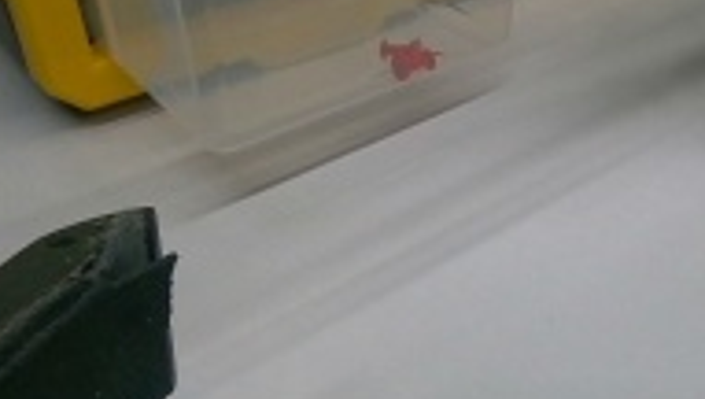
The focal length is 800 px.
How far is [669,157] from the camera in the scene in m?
0.26

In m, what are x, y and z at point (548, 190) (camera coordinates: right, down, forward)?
(0.063, -0.003, 0.249)

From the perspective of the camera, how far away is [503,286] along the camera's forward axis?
0.22 meters

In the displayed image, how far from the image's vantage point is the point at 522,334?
0.20 m

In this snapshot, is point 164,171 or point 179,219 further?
point 164,171

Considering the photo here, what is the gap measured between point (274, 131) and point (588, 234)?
3.88 inches

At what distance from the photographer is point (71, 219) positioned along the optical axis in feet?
0.84

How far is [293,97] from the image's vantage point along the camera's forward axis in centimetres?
24.4

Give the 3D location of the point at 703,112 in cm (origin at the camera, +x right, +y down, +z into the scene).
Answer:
(12.9, -3.2, 27.8)

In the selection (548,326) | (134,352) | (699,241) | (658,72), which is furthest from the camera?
(658,72)

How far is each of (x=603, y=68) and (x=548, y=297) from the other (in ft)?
0.44

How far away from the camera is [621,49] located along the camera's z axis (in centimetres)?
32.2

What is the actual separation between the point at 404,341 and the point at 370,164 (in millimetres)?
80

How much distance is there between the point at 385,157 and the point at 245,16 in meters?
0.07

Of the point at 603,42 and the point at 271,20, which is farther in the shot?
the point at 603,42

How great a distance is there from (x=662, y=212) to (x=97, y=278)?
0.645 feet

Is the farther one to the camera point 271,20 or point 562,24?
point 562,24

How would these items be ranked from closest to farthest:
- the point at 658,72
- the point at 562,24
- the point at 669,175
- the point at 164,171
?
the point at 669,175 < the point at 164,171 < the point at 658,72 < the point at 562,24

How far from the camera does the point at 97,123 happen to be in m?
0.30

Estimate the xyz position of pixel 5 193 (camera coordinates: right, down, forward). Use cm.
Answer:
(-10.5, -0.2, 26.9)

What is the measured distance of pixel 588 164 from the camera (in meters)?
0.26

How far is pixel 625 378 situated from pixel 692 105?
0.454ft

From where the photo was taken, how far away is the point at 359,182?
259 mm
